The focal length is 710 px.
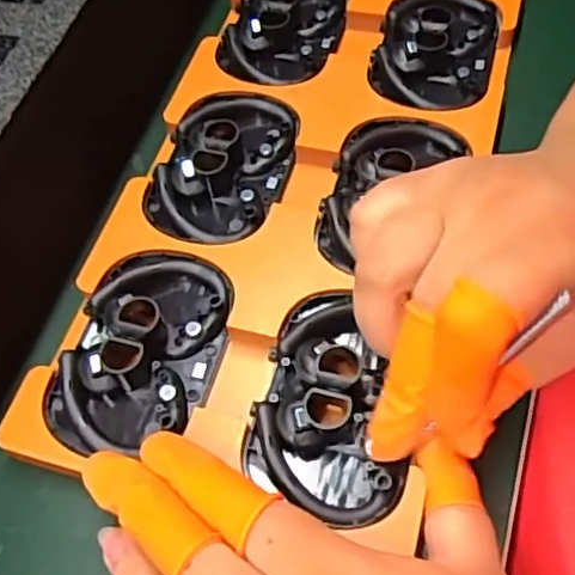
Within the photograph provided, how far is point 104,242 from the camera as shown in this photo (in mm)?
306

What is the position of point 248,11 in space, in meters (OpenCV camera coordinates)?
(-0.021, -0.150, 0.379)

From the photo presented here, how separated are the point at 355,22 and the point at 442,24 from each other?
0.173ft

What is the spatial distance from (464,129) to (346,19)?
0.102 meters

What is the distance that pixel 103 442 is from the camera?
0.261 metres

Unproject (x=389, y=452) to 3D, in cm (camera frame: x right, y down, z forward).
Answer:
(3.5, 5.6, 24.5)

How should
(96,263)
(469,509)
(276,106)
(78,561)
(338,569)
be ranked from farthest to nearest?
(276,106), (96,263), (78,561), (469,509), (338,569)

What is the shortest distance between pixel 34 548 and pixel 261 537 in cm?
10.0

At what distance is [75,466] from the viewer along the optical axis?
258mm

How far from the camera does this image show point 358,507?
9.78 inches

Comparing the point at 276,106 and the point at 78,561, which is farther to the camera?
the point at 276,106

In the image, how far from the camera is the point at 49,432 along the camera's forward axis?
0.870ft

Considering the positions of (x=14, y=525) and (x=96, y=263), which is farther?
(x=96, y=263)

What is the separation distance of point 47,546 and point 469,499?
0.151 meters

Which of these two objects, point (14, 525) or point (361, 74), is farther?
point (361, 74)

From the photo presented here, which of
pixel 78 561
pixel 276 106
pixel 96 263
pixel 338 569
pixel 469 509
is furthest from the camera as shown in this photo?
pixel 276 106

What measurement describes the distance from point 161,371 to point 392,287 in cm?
10.2

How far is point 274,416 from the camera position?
259 millimetres

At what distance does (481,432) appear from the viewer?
236mm

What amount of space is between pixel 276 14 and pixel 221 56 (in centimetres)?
3.6

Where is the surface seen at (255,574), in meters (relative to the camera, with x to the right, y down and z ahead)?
(-0.009, 0.084, 0.212)

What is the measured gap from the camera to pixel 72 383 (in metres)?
0.271

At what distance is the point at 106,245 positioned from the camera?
305mm
